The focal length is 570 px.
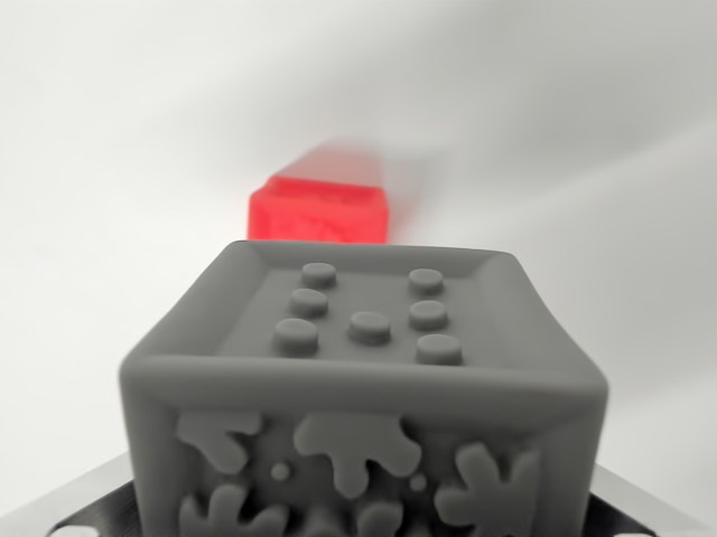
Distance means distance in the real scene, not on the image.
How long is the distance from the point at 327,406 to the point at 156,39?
0.233 m

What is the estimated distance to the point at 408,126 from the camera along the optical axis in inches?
10.25

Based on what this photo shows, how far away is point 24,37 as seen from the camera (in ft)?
0.819

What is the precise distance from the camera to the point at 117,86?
0.840ft

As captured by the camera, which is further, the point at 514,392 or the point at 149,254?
the point at 149,254

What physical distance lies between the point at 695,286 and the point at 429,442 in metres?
0.261

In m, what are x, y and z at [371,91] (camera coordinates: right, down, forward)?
(0.002, -0.081, 0.256)

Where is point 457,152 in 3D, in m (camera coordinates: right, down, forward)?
(0.042, -0.055, 0.264)

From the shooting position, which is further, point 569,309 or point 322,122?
point 569,309

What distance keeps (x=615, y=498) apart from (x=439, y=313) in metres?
0.037

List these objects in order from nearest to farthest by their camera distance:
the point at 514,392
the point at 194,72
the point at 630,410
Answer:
the point at 514,392, the point at 194,72, the point at 630,410

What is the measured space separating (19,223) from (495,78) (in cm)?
23.4

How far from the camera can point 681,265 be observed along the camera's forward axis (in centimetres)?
27.9

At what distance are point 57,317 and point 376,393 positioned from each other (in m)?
0.271

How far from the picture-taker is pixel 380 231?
0.730 ft

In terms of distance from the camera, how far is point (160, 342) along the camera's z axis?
0.073 metres

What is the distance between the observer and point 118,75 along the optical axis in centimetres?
25.5

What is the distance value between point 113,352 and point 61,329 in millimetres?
28

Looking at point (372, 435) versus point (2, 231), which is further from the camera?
point (2, 231)

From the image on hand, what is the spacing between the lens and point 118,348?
294 mm

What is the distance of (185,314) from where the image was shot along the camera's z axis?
8.0 centimetres

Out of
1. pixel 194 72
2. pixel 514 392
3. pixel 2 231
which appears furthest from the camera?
pixel 2 231

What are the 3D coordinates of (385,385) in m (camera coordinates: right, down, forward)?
(0.002, 0.014, 0.068)
